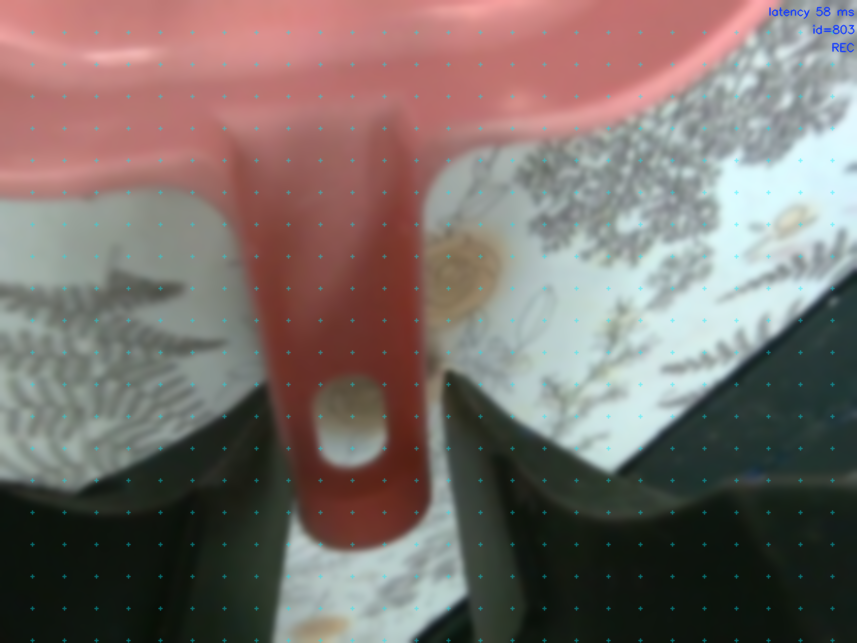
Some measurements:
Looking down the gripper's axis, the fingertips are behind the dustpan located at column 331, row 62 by one centimetre.
